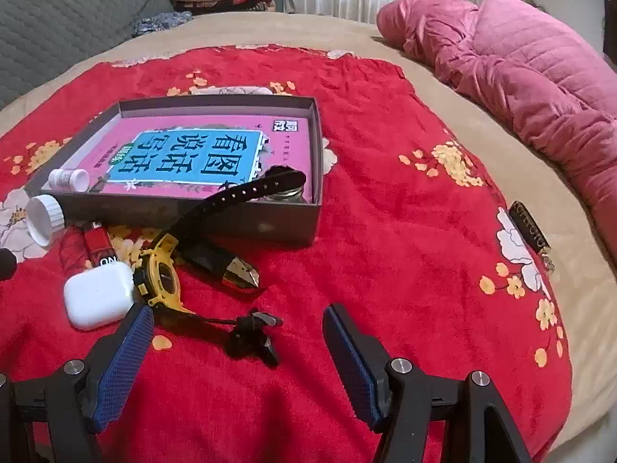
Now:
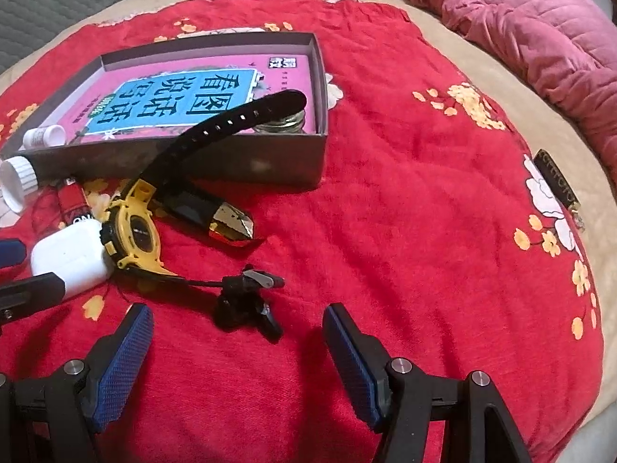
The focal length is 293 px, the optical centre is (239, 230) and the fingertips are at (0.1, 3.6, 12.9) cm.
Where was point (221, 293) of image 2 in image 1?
[234, 329]
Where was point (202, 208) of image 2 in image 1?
[216, 260]
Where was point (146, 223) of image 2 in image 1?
[169, 269]
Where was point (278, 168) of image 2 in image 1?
[279, 230]
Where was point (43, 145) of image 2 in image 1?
[69, 188]
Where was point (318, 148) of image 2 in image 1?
[313, 215]
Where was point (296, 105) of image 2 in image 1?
[298, 181]
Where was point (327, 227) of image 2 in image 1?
[317, 278]
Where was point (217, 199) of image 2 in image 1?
[229, 253]
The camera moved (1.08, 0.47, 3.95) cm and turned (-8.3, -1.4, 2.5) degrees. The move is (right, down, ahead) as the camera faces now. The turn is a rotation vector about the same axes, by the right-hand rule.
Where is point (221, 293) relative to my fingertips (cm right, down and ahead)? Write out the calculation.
Same point in image 1: (234, 329)
Lens distortion: small
Without the rotation = (234, 329) rotated by (8.3, 1.4, -2.5) degrees = (244, 284)
Shift in x = 244 - 221 = 23 px
Pixels from centre = 244 - 239 = 5 px
Depth = (focal length · move right - pixels from centre · move ahead) / shift = (293 · 1.08 - 5 · 3.95) / 23 = (316.44 - 19.75) / 23 = 296.69 / 23 = 12.9 cm
Right of the camera = (x - centre x) · depth / focal length = (221 - 239) · 12.9 / 293 = -0.8 cm
Down from the camera = (y - centre y) · depth / focal length = (293 - 230) · 12.9 / 293 = 2.8 cm
Offset = (right, down, depth) - fingertips = (-0.8, 2.8, 12.9) - (0.1, 3.6, 12.9) = (-0.9, -0.8, 0.0) cm
If I closed now, would that point be between the fingertips? yes
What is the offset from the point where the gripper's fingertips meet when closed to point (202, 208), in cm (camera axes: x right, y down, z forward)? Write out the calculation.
Same point in image 1: (216, 260)
Lens distortion: small
Without the rotation = (216, 260) rotated by (8.3, 1.4, -2.5) degrees = (224, 218)
Shift in x = 224 - 202 = 22 px
Pixels from centre = 224 - 239 = -15 px
Depth = (focal length · move right - pixels from centre · move ahead) / shift = (293 · 1.08 - (-15) · 3.95) / 22 = (316.44 - (-59.25)) / 22 = 375.69 / 22 = 17.1 cm
Right of the camera = (x - centre x) · depth / focal length = (202 - 239) · 17.1 / 293 = -2.2 cm
Down from the camera = (y - centre y) · depth / focal length = (208 - 230) · 17.1 / 293 = -1.3 cm
Offset = (right, down, depth) - fingertips = (-2.2, -1.3, 17.1) - (0.1, 3.6, 12.9) = (-2.3, -4.9, 4.2) cm
If I closed now, would that point be between the fingertips? no
